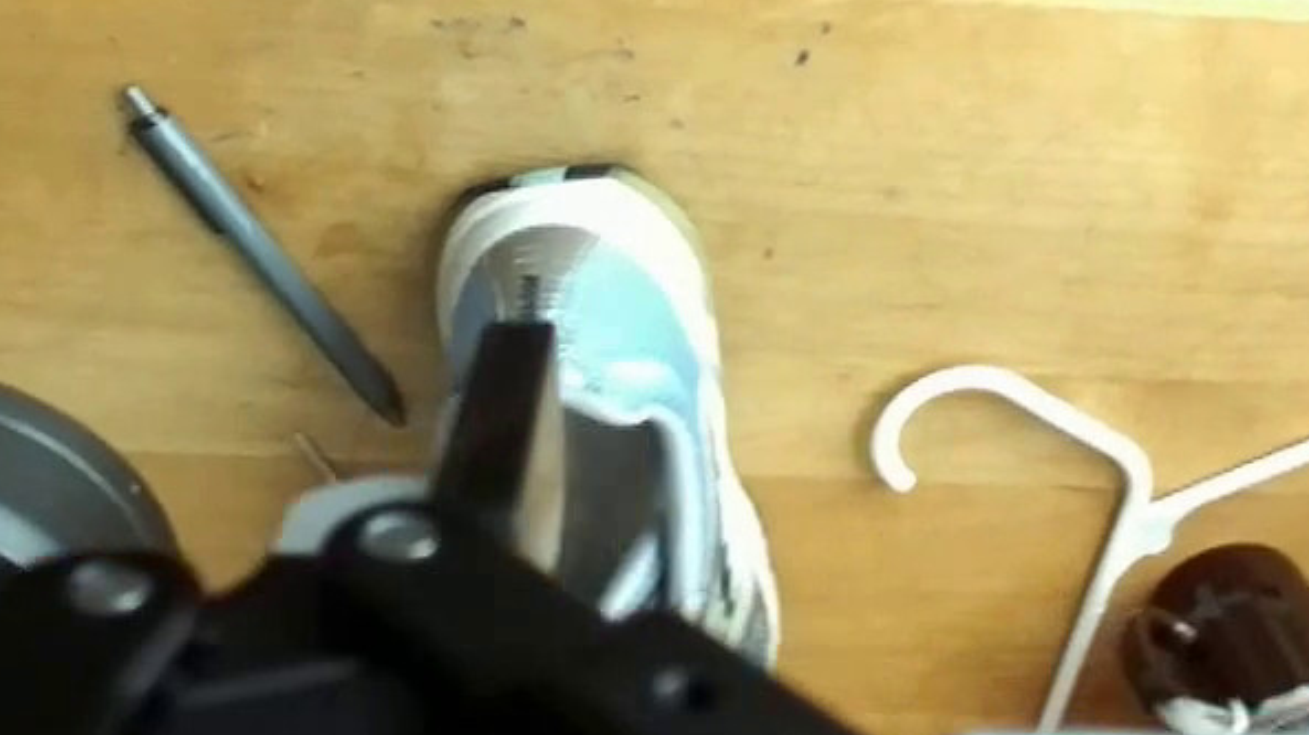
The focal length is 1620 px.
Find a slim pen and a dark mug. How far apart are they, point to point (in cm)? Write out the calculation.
Slim pen: at (263, 246), depth ≈ 50.1 cm
Dark mug: at (1246, 636), depth ≈ 53.9 cm
Offset in the image plane ≈ 34.3 cm
Depth offset = 53.9 − 50.1 = 3.8 cm
Straight-line distance = √(offset in the image plane² + depth offset²) = √(34.3² + 3.8²) = 34.5 cm
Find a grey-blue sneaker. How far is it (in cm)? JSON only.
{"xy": [583, 259], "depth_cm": 45.4}
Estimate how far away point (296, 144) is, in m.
0.492
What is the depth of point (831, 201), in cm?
51.2
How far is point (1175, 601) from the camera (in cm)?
57.4
